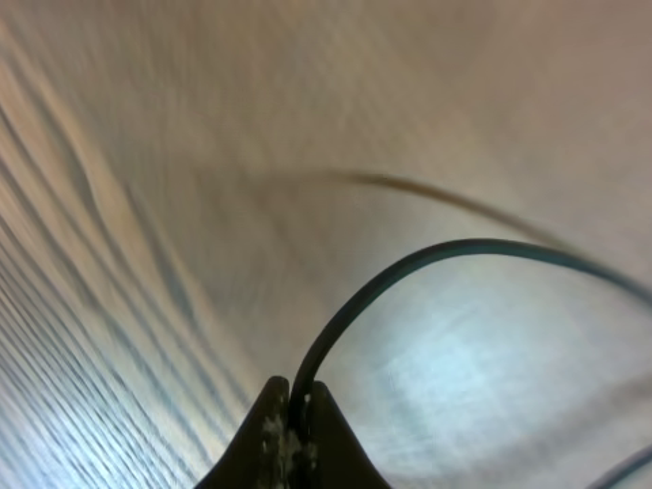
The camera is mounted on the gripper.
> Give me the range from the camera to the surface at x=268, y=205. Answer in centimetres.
13.9
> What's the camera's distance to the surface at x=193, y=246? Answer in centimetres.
13.8
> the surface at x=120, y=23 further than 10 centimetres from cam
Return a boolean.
True
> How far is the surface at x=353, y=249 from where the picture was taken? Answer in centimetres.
14.2
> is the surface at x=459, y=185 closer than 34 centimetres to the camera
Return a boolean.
True
